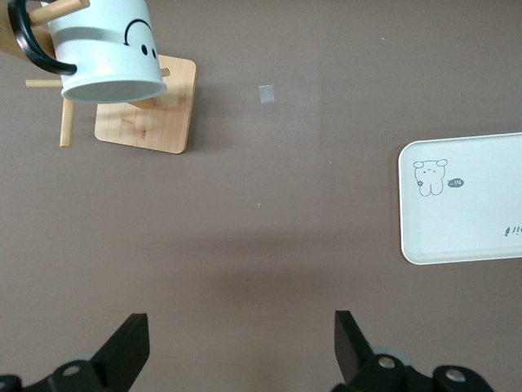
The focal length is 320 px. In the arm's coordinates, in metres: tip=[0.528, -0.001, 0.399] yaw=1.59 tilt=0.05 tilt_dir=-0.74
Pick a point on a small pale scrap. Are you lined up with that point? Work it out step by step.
Small pale scrap: at (265, 93)
Spot straight below the gripper: (266, 206)
Offset right in the picture ≈ 0.003 m
Offset up in the picture ≈ 0.193 m
Picture right, in the arm's axes = (cos(yaw), sin(yaw)) = (cos(1.59), sin(1.59)) = (-0.019, 1.000)
Picture up, in the arm's axes = (-sin(yaw), cos(yaw)) = (-1.000, -0.019)
Move = offset right × picture right + offset up × picture up = 0.003 × (-0.019, 1.000) + 0.193 × (-1.000, -0.019) = (-0.193, -0.001) m
Goal = tip + move = (0.528, -0.001) + (-0.193, -0.001) = (0.335, -0.002) m
Distance to move = √((-0.193)² + (-0.001)²) = 0.193 m
Lined up (within 0.02 m)? 0.193 ≥ 0.02, so no
